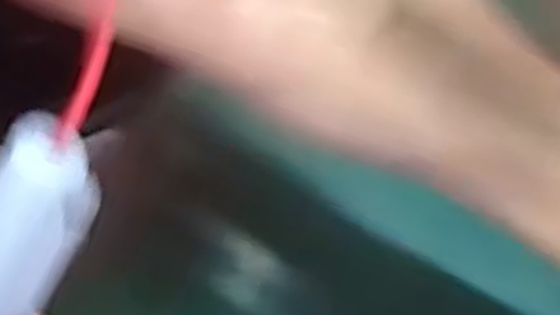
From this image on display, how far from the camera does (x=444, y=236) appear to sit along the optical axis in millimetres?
367

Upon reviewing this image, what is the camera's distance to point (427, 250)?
1.202ft

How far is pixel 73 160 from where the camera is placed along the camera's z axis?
0.146 m

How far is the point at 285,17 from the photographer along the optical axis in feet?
0.564

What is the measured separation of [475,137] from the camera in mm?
196

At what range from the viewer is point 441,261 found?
366 mm

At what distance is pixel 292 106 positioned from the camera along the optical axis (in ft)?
0.583

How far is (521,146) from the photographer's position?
0.199 m

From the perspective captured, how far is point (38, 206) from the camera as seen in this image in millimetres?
148
